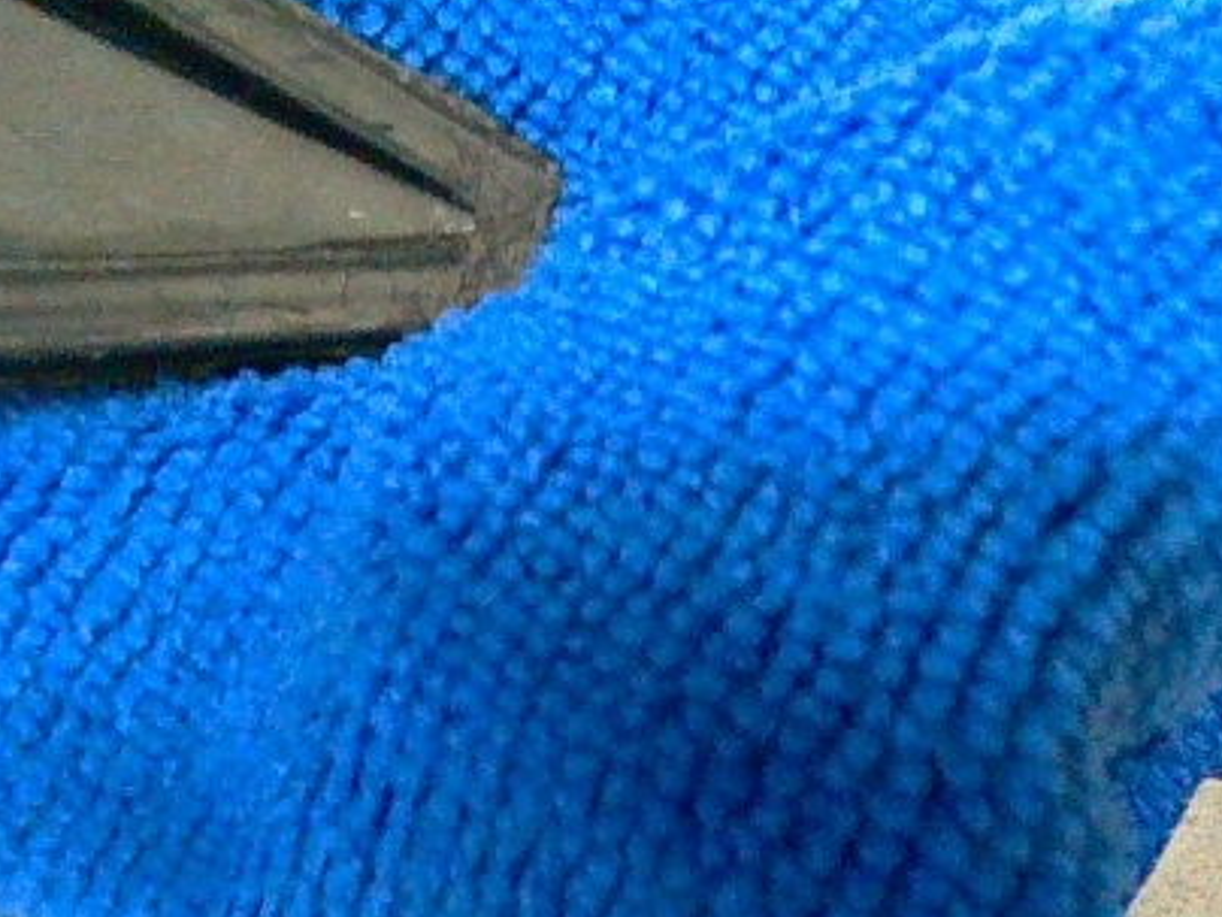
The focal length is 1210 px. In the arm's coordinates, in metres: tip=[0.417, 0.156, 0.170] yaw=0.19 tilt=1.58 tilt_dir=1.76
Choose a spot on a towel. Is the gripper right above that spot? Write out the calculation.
Towel: pixel (648, 615)
Going straight down, the gripper lands at: (712, 869)
Offset right in the picture: about -0.004 m
Offset up in the picture: about -0.023 m (measured in the arm's xy plane; from this camera angle, the point appears above the landing spot)
Picture right, in the arm's axes = (cos(yaw), sin(yaw)) = (cos(0.19), sin(0.19)) = (0.982, 0.189)
Picture up, in the arm's axes = (-sin(yaw), cos(yaw)) = (-0.189, 0.982)
Move = offset right * picture right + offset up * picture up = -0.004 * (0.982, 0.189) + (-0.023) * (-0.189, 0.982) = (0.000, -0.023) m
Target = tip + move = (0.417, 0.156) + (0.000, -0.023) = (0.417, 0.133) m
Distance to move = sqrt(0.000^2 + (-0.023)^2) = 0.023 m
Lined up (within 0.02 m)? 0.023 >= 0.02, so no
